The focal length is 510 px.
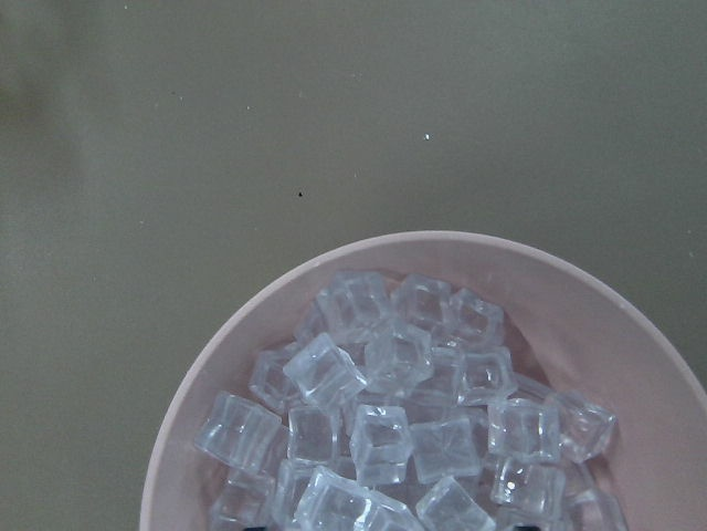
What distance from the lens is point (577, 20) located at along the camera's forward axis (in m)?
0.312

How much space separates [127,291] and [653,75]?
1.079 ft

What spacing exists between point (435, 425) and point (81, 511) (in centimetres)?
19.3

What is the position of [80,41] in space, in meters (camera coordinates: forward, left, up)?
(0.320, 0.171, 0.142)

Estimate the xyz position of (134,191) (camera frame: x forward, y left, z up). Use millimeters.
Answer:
(298, 127, 44)

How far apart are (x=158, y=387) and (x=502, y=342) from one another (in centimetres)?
18.0

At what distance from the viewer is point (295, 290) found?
19.3cm

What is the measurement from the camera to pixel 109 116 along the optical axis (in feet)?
1.012

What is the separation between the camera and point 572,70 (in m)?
0.305

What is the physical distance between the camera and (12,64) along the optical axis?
318 mm

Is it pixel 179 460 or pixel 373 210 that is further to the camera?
pixel 373 210

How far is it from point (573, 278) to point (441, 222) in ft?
0.377

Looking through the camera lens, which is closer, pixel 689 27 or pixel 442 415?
pixel 442 415

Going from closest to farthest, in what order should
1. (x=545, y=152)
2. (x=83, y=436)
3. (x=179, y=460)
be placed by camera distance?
(x=179, y=460) → (x=83, y=436) → (x=545, y=152)

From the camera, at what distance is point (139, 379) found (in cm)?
27.7

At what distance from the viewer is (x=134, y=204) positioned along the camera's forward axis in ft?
0.973

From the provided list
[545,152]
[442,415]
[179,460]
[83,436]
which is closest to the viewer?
[179,460]

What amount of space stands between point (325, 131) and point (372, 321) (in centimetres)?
14.5

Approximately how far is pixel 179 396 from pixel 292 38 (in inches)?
9.13

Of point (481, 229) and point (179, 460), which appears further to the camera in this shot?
point (481, 229)

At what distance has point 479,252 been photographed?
19.0 cm

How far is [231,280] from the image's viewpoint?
286mm

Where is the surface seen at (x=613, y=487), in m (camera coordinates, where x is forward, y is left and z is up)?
(0.217, -0.110, -0.092)
